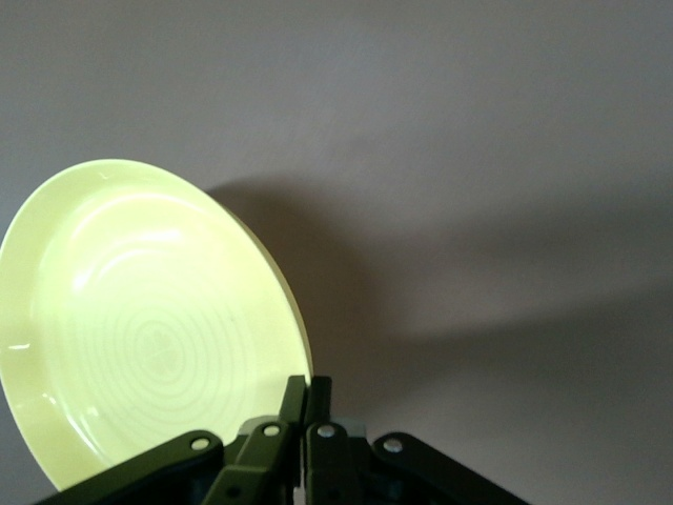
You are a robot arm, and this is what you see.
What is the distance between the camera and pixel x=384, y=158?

225 millimetres

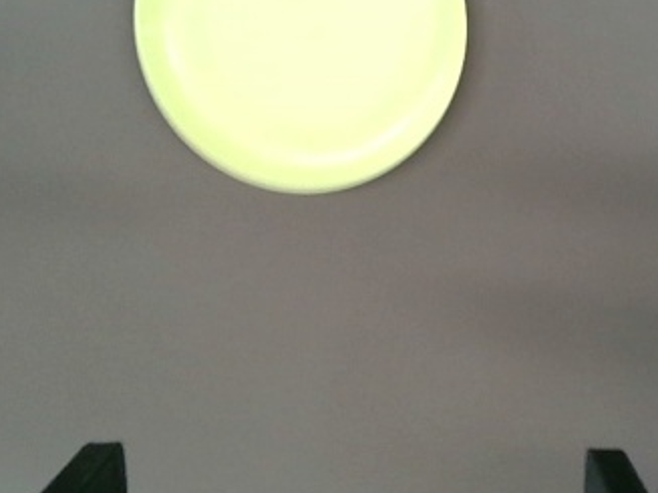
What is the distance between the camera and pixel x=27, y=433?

557 millimetres

